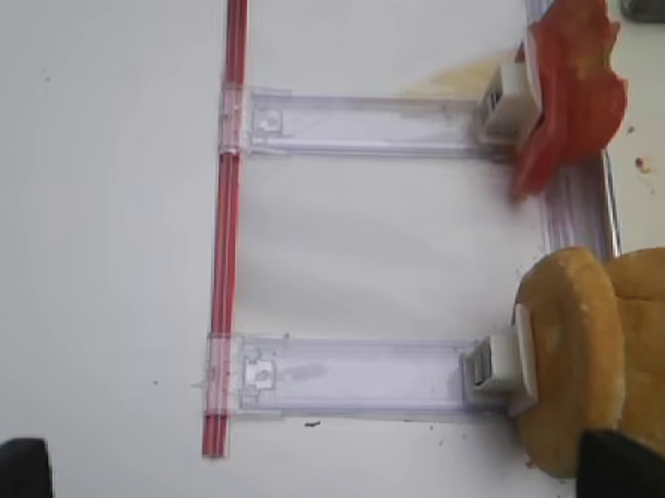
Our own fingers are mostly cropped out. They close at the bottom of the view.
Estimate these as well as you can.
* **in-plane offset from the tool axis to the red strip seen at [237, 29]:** 3.7 centimeters to the left, then 7.0 centimeters up.
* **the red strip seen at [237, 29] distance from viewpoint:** 39.9 centimeters.
